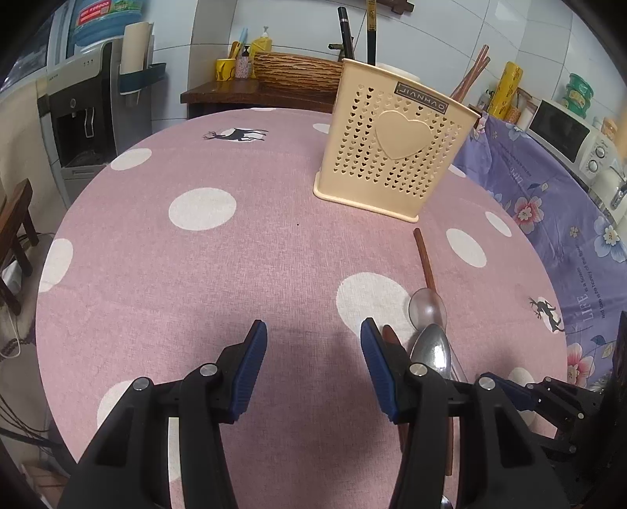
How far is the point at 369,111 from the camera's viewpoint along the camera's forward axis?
182mm

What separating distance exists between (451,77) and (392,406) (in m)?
1.444

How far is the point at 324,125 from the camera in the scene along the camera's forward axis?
0.456 m

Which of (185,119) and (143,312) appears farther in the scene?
(185,119)

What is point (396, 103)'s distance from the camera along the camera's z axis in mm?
171

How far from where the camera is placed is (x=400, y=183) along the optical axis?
0.784 feet

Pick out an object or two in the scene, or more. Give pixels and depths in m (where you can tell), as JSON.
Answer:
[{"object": "water dispenser", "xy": [82, 118]}, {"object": "beige heart-pattern caddy", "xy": [392, 149], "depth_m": 0.208}, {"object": "metal spoon", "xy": [431, 349], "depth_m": 0.149}]

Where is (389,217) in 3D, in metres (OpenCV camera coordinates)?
(0.089, -0.054, 0.271)

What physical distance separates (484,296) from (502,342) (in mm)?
58

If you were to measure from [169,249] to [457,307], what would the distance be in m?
0.269

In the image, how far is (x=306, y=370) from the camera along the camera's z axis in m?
0.142

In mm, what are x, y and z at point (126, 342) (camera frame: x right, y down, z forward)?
(-128, 54, 121)

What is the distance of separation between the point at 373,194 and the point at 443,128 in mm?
109

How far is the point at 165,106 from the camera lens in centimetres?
62.8

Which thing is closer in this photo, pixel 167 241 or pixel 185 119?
pixel 167 241

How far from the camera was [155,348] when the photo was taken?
4.95 inches

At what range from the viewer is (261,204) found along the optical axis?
239 millimetres

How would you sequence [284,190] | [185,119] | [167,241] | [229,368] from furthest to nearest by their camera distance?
[185,119] > [284,190] > [167,241] > [229,368]
